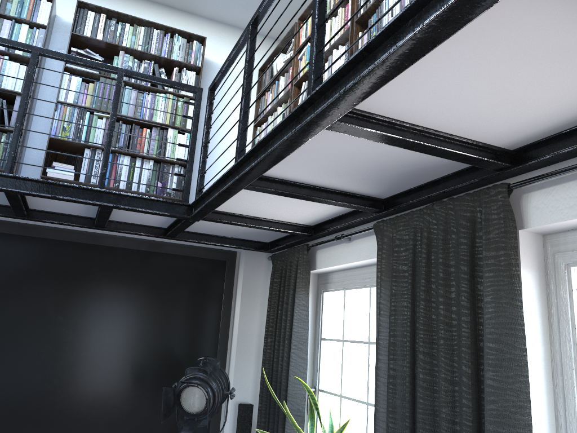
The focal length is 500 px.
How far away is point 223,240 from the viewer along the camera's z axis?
419 cm

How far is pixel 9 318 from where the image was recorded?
3596 millimetres

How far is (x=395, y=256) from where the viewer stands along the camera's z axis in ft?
8.18

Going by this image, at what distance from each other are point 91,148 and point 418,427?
2.91m

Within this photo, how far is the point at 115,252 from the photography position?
13.1 ft

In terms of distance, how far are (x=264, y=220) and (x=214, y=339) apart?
4.39 ft

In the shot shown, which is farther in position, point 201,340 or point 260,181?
point 201,340

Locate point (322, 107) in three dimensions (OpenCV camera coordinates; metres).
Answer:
(0.10, -0.27, 1.54)

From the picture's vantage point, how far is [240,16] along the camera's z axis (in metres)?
4.57

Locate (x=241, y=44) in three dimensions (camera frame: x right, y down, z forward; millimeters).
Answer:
(-266, -861, 2825)

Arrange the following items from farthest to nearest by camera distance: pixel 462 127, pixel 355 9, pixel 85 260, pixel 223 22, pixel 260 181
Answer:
pixel 223 22
pixel 85 260
pixel 355 9
pixel 260 181
pixel 462 127

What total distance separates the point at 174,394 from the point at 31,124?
231 cm

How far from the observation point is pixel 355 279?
3.27 metres

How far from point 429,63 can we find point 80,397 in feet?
11.5

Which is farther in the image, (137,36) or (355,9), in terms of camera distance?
(137,36)

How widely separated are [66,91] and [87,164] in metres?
0.58

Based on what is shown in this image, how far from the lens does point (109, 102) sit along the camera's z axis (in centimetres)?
383

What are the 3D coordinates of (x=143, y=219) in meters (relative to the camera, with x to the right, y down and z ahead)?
(-1.07, 0.17, 3.71)

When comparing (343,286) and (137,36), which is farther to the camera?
(137,36)

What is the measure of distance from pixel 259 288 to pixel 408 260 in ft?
6.80

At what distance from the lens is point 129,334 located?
389 centimetres

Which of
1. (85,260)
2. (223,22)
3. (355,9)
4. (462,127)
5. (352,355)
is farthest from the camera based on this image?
(223,22)

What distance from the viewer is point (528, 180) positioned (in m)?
1.86
